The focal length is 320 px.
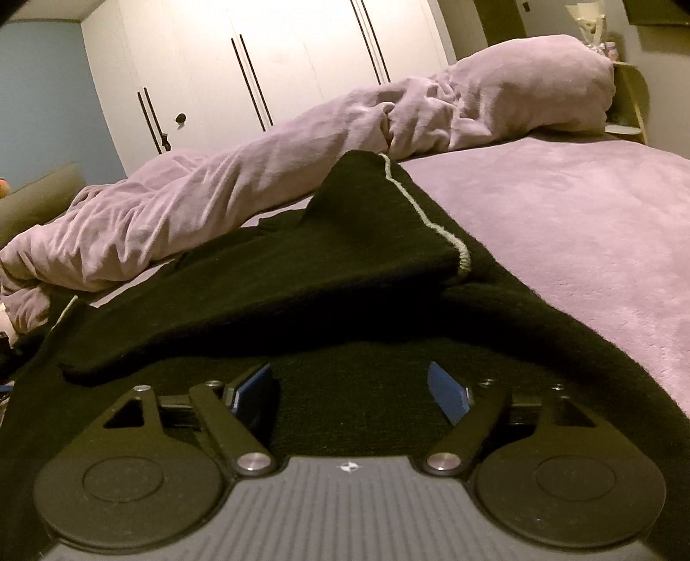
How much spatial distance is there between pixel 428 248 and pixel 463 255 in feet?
0.069

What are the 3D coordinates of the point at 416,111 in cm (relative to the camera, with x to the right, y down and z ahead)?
(11.4, -31.0, 47.8)

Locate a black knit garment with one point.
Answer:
[311,268]

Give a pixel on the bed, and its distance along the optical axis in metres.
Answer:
(582, 225), 0.193 metres

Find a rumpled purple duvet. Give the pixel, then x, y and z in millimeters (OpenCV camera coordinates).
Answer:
(259, 181), at (-150, -185, 497)

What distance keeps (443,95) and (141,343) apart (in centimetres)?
59.5

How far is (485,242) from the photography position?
215mm

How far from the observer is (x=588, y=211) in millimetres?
207

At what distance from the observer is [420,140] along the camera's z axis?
494 millimetres

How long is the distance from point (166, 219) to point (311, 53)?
181.7 cm

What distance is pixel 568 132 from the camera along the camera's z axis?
426mm

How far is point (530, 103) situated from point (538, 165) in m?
0.175

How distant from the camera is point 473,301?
0.451 feet

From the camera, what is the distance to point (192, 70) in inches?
63.88

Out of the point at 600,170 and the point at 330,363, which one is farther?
the point at 600,170

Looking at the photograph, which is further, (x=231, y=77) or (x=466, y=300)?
(x=231, y=77)

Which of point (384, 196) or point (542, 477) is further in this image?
point (384, 196)

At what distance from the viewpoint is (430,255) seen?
0.165 m

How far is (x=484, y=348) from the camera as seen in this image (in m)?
0.132

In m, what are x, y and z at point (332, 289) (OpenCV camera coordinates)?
(-0.009, -0.002, 0.171)
